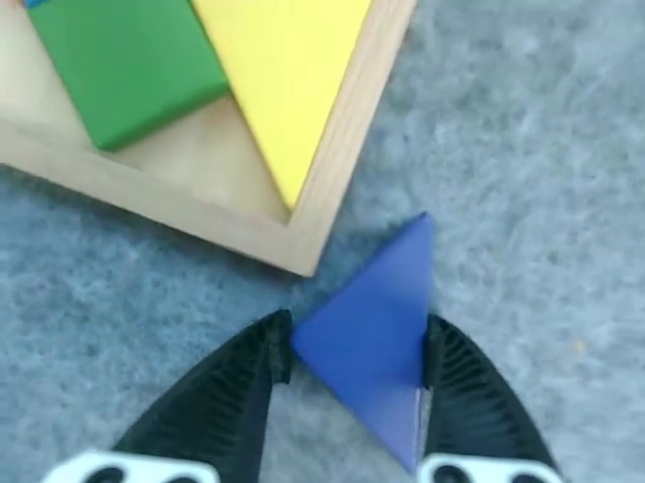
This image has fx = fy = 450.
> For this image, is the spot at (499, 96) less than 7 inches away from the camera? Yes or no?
yes
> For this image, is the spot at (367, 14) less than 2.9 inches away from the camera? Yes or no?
no
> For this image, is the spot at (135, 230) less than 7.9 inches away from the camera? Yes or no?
yes
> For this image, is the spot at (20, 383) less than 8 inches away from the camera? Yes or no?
yes
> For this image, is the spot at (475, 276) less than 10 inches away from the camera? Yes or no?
yes
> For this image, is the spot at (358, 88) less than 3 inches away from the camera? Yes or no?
no
